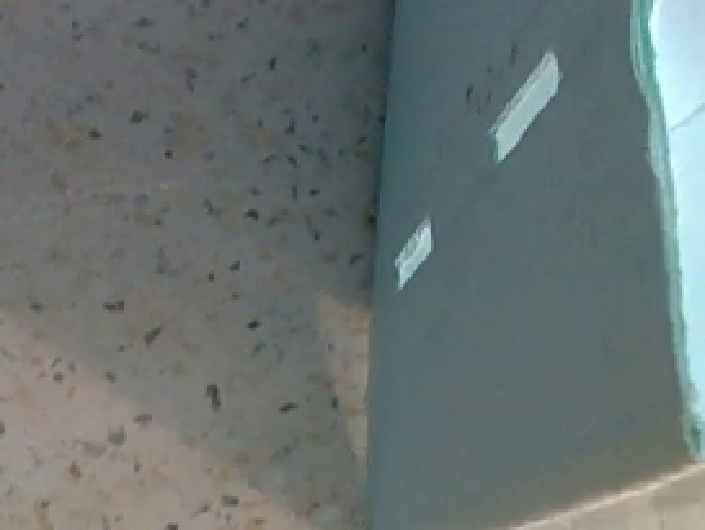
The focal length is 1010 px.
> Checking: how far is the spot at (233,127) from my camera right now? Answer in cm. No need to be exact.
Looks like 19 centimetres.
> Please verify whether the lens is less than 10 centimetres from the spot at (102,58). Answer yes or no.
No
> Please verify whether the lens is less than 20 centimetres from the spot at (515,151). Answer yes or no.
Yes
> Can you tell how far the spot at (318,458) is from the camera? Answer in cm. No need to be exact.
The depth is 17 centimetres.
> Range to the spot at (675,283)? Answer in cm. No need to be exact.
8 centimetres or so.
